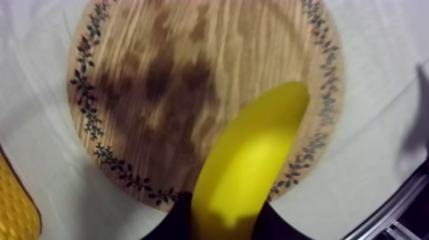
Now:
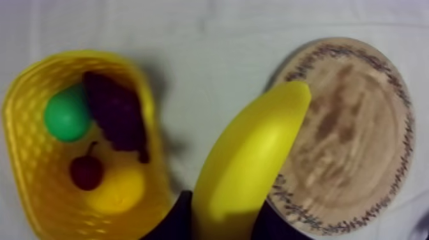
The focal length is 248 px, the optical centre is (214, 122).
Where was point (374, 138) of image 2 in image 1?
[268, 83]
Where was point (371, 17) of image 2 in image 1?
out of view
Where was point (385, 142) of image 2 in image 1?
[293, 80]
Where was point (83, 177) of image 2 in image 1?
out of view
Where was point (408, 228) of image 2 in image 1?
[396, 176]
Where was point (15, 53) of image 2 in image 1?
out of view
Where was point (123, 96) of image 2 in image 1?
out of view
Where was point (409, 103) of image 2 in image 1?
[316, 8]
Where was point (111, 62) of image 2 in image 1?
out of view
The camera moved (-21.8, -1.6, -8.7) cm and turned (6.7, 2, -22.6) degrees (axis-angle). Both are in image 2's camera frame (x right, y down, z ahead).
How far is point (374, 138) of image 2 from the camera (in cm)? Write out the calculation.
Match in image 1: (268, 83)
Lens distortion: too large to triangulate
Depth ≈ 35.8 cm
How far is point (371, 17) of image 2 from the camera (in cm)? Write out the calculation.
Match in image 1: out of view, so can't triangulate
Depth ≈ 34.5 cm
